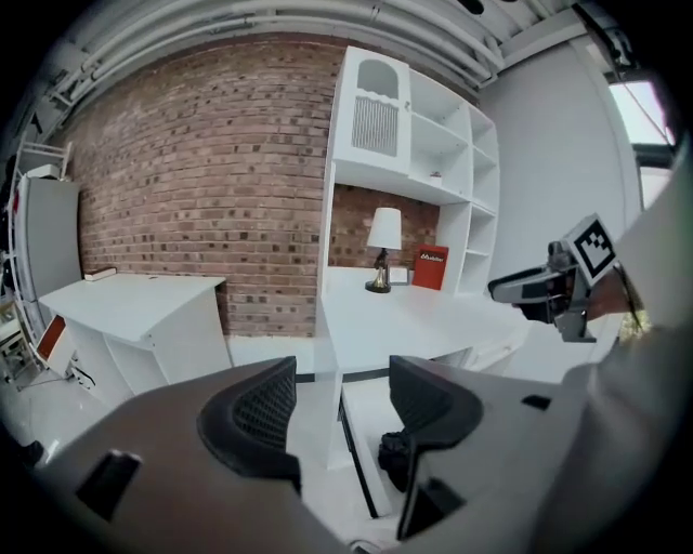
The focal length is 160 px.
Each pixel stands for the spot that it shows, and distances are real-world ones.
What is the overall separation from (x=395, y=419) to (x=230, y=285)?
964 millimetres

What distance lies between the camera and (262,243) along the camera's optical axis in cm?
79.8

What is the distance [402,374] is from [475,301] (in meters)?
0.920

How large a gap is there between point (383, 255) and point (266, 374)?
0.718m

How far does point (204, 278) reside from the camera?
731 millimetres

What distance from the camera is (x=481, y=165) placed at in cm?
73.0

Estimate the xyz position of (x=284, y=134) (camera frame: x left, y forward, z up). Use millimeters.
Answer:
(321, 670, 740)

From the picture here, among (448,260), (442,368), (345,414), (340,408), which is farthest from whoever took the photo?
(448,260)

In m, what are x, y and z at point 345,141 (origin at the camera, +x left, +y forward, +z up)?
(-0.001, 0.476, 0.470)

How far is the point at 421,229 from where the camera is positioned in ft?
3.220

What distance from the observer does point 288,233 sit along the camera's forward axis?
2.677 feet

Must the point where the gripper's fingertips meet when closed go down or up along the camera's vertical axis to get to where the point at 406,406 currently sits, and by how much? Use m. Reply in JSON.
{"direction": "down", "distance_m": 0.018}

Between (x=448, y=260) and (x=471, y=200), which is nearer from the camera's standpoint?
(x=471, y=200)

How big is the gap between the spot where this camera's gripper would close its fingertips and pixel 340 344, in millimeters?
266

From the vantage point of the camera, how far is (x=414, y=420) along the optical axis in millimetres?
64

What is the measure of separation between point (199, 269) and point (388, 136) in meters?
1.124

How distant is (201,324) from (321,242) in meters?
0.656

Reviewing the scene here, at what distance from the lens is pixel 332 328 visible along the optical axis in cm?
42.1

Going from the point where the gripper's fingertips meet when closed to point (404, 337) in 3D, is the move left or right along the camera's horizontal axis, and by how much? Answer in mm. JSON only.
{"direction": "right", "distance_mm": 146}

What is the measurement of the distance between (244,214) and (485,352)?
1.182 metres

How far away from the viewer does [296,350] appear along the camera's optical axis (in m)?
0.981

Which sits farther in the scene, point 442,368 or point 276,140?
point 276,140

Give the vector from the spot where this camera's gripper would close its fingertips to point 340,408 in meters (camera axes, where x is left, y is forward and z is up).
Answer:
(0.021, 0.239, -0.282)

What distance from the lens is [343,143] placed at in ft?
1.563

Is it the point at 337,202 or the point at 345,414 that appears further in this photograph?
the point at 337,202

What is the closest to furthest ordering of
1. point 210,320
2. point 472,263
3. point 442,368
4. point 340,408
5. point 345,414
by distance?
point 442,368, point 345,414, point 340,408, point 210,320, point 472,263

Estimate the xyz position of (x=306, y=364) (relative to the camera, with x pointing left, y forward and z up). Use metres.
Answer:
(0.260, 1.011, -0.594)
